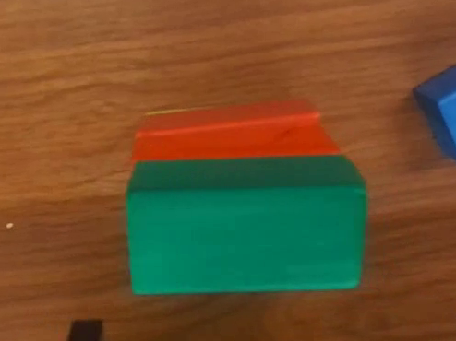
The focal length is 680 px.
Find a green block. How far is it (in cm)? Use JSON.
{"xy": [244, 224], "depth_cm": 17.3}
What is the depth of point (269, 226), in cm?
17.3
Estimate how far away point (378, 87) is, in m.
0.270
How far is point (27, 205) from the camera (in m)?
0.296
